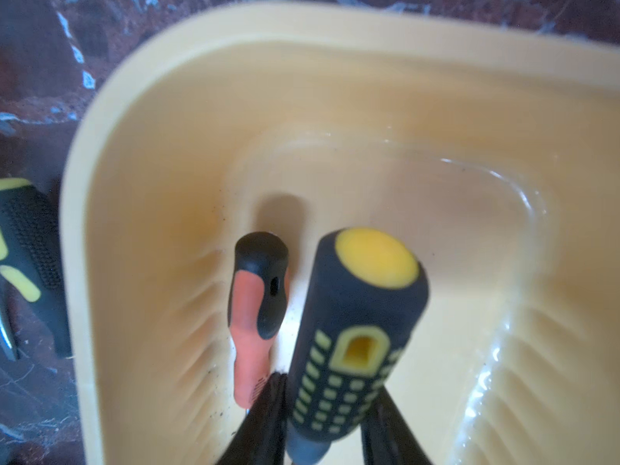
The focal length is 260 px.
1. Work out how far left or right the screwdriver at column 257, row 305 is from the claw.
26 mm left.
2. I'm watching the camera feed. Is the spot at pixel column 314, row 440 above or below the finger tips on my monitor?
Below.
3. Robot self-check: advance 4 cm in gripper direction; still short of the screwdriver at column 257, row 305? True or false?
False.
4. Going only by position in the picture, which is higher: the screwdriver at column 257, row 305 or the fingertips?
The screwdriver at column 257, row 305.
